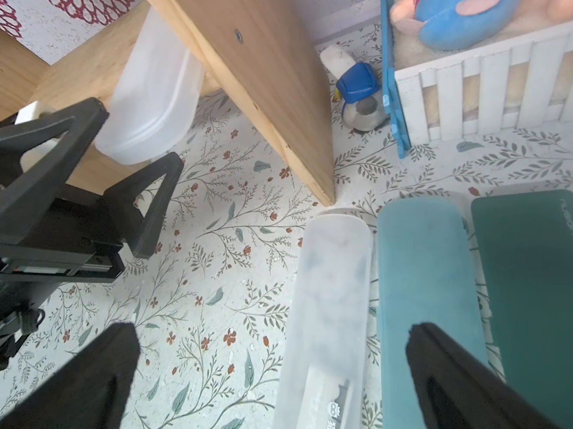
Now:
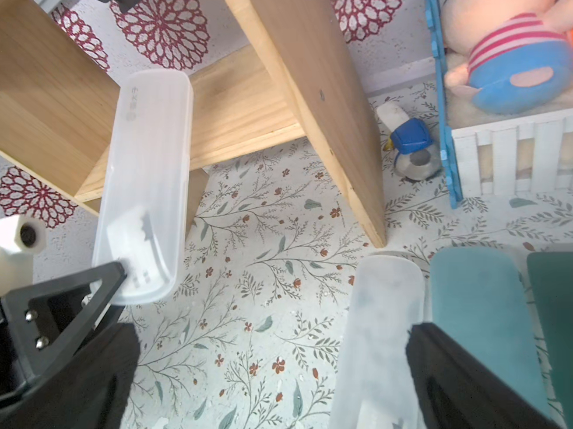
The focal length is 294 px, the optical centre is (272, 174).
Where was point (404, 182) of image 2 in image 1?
[353, 134]
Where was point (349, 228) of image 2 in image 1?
[299, 188]
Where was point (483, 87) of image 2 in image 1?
[429, 19]
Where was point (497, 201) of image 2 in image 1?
[445, 147]
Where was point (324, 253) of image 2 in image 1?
[273, 217]
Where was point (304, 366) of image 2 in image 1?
[255, 335]
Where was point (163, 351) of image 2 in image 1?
hidden
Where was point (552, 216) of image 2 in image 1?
[497, 158]
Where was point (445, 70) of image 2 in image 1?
[391, 4]
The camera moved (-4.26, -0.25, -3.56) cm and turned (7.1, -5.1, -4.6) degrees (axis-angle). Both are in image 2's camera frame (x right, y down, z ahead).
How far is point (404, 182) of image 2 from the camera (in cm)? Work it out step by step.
In image 1: (353, 134)
Lens distortion: small
Without the rotation = (353, 134) rotated by (-7.1, 5.1, 4.6) degrees = (383, 178)
Shift in x = 383 - 404 = -21 px
Pixels from centre = 383 - 272 = 111 px
Depth = (focal length * move right - pixels from centre * move ahead) / shift = (294 * (-4.26) - 111 * (-3.56)) / (-21) = (-1252.44 - (-395.16)) / (-21) = -857.28 / (-21) = 40.8 cm
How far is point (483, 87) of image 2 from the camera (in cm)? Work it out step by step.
In image 1: (429, 19)
Lens distortion: small, but non-square pixels can throw off triangulation
Depth by eye: about 31.0 cm
